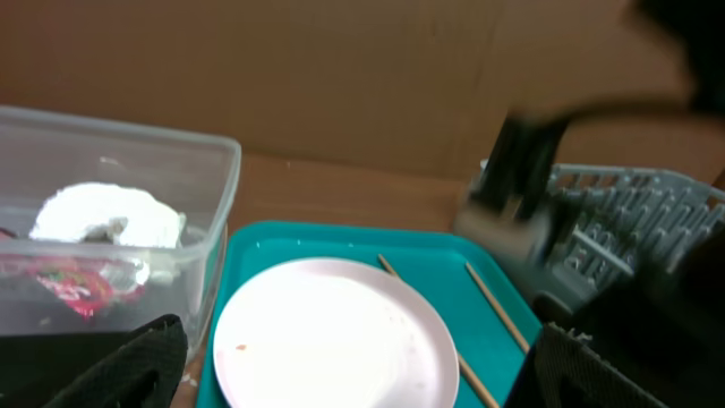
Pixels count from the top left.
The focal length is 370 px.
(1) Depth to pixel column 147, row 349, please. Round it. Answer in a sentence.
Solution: I'd estimate 8 cm.
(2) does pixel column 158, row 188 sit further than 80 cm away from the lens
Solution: no
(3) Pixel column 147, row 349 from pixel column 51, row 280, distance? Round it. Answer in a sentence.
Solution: I'd say 19 cm.
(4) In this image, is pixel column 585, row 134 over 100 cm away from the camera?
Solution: no
